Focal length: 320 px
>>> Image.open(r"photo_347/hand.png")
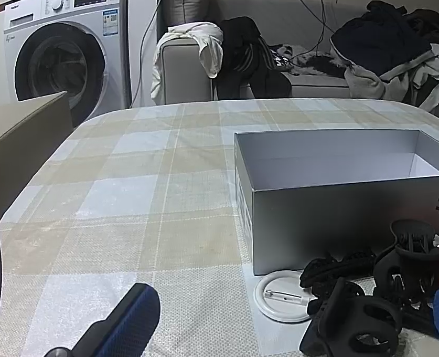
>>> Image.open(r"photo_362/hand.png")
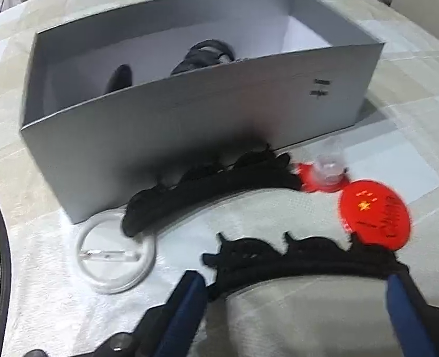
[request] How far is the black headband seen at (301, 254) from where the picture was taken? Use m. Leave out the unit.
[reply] 0.137
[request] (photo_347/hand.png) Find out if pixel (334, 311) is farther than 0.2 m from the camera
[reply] no
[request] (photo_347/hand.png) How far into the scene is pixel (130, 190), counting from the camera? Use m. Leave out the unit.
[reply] 0.322
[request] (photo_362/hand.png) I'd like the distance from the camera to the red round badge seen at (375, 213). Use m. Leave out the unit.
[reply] 0.149
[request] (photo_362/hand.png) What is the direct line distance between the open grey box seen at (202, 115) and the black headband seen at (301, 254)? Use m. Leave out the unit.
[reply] 0.075
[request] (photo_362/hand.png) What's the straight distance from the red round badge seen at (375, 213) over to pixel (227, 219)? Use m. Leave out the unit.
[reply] 0.075
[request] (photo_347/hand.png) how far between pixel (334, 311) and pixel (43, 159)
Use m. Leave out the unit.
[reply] 0.515
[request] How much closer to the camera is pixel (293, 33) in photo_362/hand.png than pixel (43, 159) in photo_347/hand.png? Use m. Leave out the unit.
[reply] 0.267
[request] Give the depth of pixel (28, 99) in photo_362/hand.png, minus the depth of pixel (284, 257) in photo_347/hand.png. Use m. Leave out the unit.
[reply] -0.080
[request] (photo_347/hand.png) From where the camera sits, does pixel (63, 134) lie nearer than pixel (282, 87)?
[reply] yes
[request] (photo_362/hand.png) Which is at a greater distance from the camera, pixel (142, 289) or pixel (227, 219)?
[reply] pixel (227, 219)
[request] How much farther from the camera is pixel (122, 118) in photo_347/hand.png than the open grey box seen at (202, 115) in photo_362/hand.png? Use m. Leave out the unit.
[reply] 0.407
